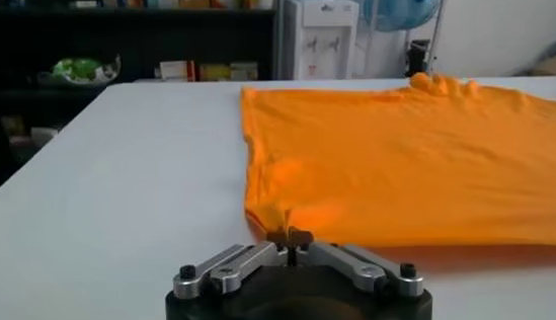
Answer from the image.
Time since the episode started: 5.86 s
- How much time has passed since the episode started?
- 5.86 s
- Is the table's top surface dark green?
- No, it's white or pale grey.
- Is the fabric near x=410, y=160 nearer the camera than the spot at pixel x=184, y=122 is?
- Yes
- Give an estimate of the distance between the fabric near x=410, y=160 and the spot at pixel x=489, y=150. (Unit: inches) Roughly is fine.
- Around 4 in
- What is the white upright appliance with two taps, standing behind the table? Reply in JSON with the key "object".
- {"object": "water dispenser"}
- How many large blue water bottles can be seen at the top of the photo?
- Just one
